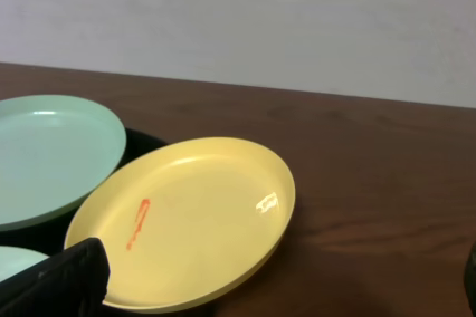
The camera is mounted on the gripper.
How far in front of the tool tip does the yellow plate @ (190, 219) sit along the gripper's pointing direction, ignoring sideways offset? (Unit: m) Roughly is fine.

0.19 metres along the approach axis.

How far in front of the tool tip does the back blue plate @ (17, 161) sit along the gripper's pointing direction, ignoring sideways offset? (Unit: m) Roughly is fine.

0.24 metres along the approach axis.

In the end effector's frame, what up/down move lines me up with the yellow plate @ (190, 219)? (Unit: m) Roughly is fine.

Move 0.13 metres down.

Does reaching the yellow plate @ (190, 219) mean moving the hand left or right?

My answer: left.

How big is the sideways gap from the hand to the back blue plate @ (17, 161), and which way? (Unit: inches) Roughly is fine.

Should be 10 inches to the left.

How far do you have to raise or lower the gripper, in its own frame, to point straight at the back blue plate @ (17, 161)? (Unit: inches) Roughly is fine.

Move the gripper 4 inches down.

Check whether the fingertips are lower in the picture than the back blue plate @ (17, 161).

Yes.

